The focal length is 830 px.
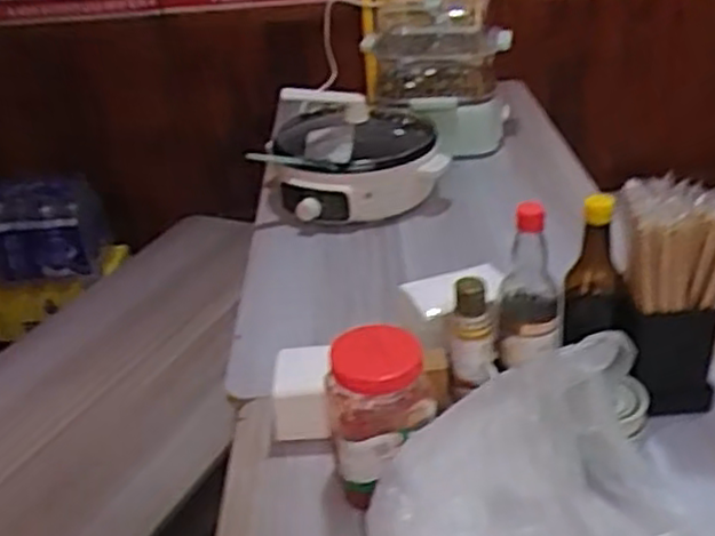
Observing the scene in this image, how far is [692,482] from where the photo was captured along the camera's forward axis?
32.88 inches

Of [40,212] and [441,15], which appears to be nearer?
[441,15]

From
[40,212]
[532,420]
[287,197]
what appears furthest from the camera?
[40,212]

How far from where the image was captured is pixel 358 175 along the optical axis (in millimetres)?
1442

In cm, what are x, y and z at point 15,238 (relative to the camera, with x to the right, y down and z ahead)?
(-90.4, -7.9, 222.9)

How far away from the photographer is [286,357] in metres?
0.982

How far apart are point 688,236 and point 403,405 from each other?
33.3cm

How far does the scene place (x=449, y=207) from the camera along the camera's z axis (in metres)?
1.538

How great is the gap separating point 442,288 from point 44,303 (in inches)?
59.29

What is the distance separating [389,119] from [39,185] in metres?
1.108

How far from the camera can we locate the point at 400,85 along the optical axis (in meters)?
2.038

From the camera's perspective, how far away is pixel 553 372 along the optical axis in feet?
1.975

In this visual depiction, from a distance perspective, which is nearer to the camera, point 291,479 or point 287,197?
point 291,479

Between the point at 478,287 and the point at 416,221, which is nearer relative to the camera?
the point at 478,287

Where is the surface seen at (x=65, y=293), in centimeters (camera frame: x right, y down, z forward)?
(-78.6, 6.8, 226.8)

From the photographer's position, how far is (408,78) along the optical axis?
6.429 feet

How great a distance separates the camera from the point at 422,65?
6.165 ft

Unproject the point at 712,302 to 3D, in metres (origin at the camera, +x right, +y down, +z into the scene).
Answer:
(0.376, 0.036, 0.866)

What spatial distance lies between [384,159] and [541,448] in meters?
0.898

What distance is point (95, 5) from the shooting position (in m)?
2.263

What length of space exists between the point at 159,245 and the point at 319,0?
88.8cm

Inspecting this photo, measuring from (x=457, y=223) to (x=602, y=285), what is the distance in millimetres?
604

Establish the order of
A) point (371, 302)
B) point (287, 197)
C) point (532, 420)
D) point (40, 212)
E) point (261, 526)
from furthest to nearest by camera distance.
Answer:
point (40, 212) → point (287, 197) → point (371, 302) → point (261, 526) → point (532, 420)
